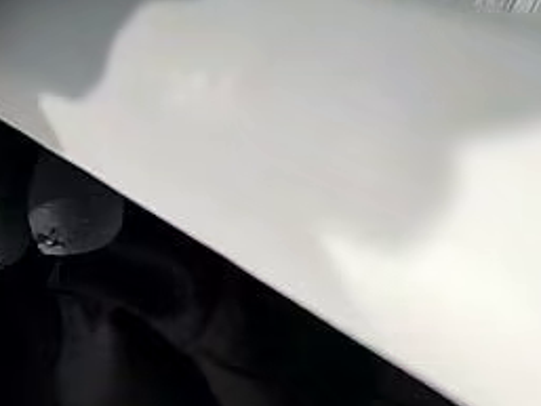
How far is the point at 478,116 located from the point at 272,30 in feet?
0.07

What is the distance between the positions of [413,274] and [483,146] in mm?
13

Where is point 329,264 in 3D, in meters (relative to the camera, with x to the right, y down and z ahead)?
(0.006, 0.006, 0.070)

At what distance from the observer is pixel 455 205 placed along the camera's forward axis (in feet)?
0.22

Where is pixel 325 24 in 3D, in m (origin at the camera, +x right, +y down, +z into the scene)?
(0.005, -0.018, 0.070)

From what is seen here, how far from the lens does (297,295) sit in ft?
0.24

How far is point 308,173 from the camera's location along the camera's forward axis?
70 millimetres

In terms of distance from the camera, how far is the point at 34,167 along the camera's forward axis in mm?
97

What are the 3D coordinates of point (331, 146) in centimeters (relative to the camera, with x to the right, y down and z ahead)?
(0.6, -0.6, 6.9)

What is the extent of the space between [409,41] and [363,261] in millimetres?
21

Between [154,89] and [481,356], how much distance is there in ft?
0.14

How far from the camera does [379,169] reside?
0.07 meters

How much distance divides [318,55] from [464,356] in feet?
0.10

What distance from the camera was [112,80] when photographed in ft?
0.25

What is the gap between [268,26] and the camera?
71mm

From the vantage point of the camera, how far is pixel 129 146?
2.97 inches

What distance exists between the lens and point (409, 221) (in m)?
0.07
